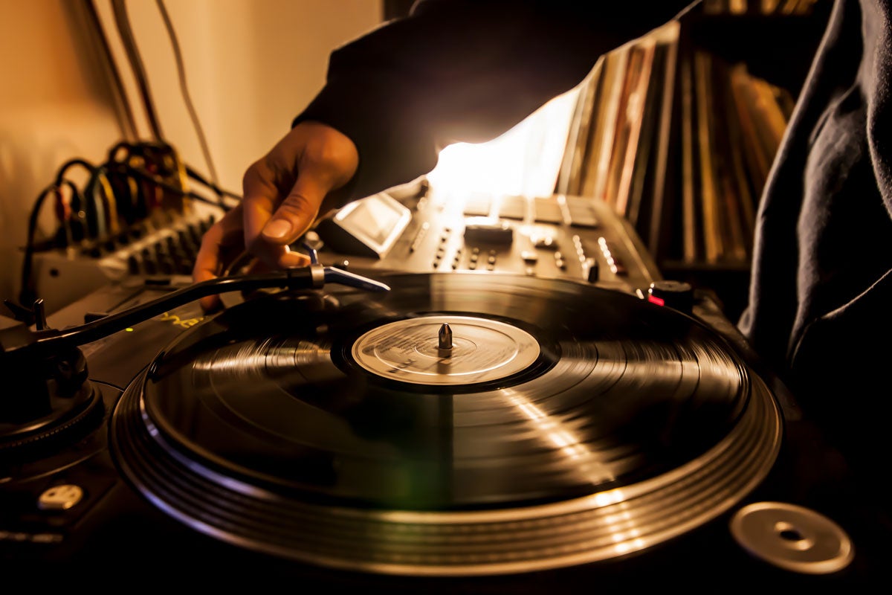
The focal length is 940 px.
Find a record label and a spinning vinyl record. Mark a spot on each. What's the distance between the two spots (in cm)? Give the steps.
Record label: pixel (452, 361), depth ≈ 51.8 cm
Spinning vinyl record: pixel (449, 426), depth ≈ 43.1 cm
Gap in the image plane ≈ 2.5 cm
Depth gap = 51.8 - 43.1 = 8.7 cm
Straight-line distance = √(gap in the image plane² + depth gap²) = √(2.5² + 8.7²) = 9.1 cm
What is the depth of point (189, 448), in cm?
40.6
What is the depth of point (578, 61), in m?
0.74
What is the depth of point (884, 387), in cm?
53.8
